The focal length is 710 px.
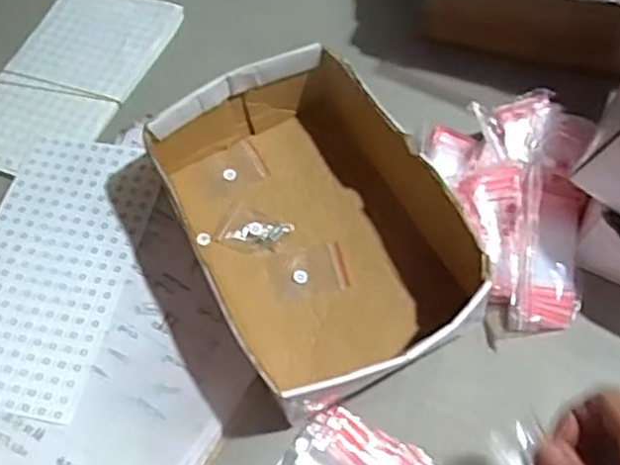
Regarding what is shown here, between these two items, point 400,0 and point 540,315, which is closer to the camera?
point 540,315

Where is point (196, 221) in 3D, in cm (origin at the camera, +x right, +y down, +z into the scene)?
(-8.7, -0.9, 53.5)

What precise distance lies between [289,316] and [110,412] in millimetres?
137

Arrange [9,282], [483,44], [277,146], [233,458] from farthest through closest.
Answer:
[483,44] > [277,146] > [9,282] > [233,458]

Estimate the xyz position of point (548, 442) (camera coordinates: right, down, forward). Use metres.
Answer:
(0.124, 0.110, 0.375)

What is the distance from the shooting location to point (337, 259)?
1.722 feet

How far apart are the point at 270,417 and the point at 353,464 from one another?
2.47 inches

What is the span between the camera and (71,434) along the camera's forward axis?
460 millimetres

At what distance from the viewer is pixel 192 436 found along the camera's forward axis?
0.46 meters

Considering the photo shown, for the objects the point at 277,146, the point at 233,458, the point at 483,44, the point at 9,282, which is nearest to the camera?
the point at 233,458

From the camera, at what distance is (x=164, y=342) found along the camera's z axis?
0.49 m

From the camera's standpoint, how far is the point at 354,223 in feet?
1.76

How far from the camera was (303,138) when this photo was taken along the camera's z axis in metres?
0.57

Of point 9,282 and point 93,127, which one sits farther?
point 93,127

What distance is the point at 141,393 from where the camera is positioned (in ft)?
1.56

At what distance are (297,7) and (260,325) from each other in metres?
0.34

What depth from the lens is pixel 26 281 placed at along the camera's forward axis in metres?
0.52

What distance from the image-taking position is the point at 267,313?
0.50 m

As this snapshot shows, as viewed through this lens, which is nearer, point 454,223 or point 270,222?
point 454,223

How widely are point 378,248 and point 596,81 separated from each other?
0.854ft

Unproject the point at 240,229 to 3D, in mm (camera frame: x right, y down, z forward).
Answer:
(-52, -3, 530)

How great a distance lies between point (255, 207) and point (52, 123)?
0.20m

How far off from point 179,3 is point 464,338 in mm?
418
